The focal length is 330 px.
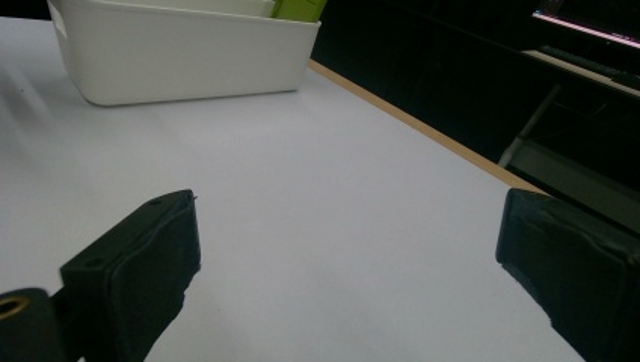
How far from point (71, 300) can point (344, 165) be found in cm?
29.5

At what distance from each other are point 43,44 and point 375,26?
141.7 centimetres

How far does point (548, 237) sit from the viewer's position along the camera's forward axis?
74 mm

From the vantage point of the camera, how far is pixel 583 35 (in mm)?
1334

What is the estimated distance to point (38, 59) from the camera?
35.1 cm

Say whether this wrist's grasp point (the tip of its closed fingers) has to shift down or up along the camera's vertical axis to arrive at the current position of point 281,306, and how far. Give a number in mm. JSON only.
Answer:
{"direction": "down", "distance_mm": 68}

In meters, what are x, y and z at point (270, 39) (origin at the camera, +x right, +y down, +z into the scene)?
(-0.056, -0.163, 0.380)

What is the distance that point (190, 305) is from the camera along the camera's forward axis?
0.592ft

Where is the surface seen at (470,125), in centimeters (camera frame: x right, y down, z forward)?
(81.8, -29.7, 177.5)

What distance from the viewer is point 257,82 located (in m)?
0.409

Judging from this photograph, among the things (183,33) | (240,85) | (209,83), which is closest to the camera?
(183,33)

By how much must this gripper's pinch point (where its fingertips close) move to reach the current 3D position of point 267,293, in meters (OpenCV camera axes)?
(-0.040, 0.062, 0.087)

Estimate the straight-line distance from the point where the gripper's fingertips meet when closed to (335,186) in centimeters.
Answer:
19.6

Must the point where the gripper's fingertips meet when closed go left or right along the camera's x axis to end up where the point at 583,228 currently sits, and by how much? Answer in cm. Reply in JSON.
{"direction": "right", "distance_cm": 4.6}

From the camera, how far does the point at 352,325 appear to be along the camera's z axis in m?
0.196

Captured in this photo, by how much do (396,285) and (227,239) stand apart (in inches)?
4.80

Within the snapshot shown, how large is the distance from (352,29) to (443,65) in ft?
1.538

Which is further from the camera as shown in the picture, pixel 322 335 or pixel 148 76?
pixel 148 76

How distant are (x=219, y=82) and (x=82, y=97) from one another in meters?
0.133

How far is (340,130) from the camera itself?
1.335ft

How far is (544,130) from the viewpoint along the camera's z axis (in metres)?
1.586

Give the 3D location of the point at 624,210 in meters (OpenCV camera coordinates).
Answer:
(1.310, 0.128, 1.401)

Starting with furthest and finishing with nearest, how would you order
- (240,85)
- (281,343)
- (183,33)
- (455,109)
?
1. (455,109)
2. (240,85)
3. (183,33)
4. (281,343)

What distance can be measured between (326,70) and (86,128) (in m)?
0.468

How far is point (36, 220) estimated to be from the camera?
0.648 ft

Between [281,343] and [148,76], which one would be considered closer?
[281,343]

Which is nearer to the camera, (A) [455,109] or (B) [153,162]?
(B) [153,162]
